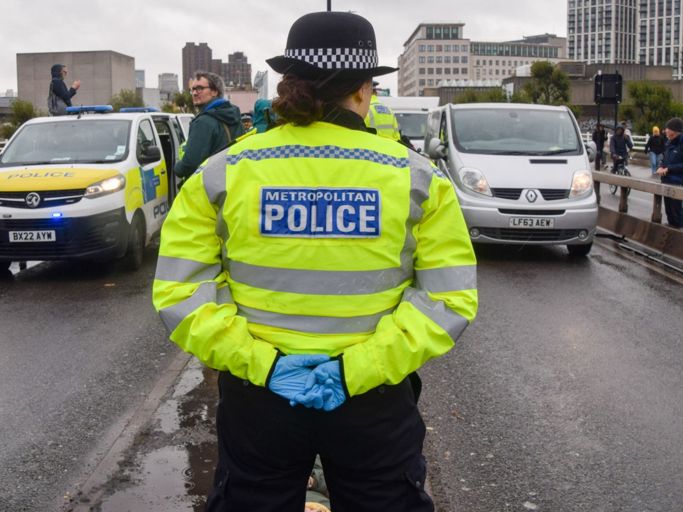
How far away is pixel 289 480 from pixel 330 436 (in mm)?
185

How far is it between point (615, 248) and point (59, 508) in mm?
10045

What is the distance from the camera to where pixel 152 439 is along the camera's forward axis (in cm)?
431

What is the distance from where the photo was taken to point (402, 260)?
226cm

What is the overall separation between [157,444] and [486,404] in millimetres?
2106

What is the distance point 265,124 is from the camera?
4.65m

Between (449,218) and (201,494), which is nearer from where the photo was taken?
(449,218)

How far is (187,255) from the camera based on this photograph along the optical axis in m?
2.18

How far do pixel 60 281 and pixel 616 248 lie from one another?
308 inches

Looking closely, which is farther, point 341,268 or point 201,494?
point 201,494

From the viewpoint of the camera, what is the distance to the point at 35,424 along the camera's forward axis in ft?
15.6

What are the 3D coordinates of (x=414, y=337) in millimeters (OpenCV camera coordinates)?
(184, 207, 2104)

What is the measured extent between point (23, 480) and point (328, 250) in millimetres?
2658

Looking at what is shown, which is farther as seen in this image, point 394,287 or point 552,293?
point 552,293

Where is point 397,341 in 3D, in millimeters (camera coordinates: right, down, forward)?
(141, 217, 2092)

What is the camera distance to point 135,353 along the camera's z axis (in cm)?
633

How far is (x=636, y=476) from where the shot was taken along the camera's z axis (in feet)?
13.7

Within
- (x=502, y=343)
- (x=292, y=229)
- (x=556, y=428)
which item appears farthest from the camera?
(x=502, y=343)

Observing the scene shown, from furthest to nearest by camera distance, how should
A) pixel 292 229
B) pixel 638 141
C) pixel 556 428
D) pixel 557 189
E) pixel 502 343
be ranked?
pixel 638 141, pixel 557 189, pixel 502 343, pixel 556 428, pixel 292 229

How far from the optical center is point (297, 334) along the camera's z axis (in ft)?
7.08

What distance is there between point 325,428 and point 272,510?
0.26 metres

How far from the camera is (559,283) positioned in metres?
9.35

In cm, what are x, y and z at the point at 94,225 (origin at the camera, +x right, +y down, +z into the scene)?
(-280, -35, 908)
